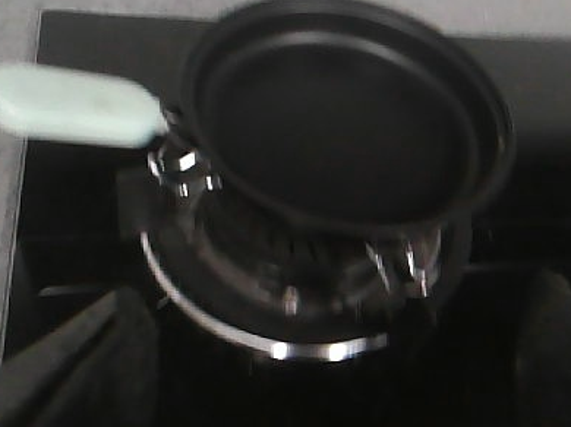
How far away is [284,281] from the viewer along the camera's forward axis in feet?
1.201

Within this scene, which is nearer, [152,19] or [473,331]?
[473,331]

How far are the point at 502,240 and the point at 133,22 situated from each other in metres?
0.281

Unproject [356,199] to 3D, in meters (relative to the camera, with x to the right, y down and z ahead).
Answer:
(0.033, -0.007, 0.336)

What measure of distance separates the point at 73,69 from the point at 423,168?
0.233 metres

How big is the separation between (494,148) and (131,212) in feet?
0.589

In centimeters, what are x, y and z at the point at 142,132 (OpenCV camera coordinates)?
(-5.8, -3.3, 29.9)

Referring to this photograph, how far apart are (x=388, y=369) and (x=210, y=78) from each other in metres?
0.171

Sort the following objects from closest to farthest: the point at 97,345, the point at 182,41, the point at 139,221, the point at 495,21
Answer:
the point at 97,345 → the point at 139,221 → the point at 182,41 → the point at 495,21

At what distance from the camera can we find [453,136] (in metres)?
0.371

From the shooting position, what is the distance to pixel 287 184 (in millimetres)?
336

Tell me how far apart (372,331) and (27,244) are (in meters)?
0.180

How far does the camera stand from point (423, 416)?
0.349m

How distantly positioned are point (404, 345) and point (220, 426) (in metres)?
0.101

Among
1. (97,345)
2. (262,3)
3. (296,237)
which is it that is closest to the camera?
(97,345)

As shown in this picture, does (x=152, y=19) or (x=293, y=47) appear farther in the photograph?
(x=152, y=19)

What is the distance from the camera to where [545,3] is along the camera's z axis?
585 mm

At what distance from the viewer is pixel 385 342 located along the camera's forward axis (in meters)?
0.367

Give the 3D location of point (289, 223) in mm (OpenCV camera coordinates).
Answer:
(2, 4, 307)

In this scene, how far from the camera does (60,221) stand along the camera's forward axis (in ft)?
1.278

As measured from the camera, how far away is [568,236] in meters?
0.423

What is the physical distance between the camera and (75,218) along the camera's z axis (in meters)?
0.392

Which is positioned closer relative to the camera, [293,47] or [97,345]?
[97,345]
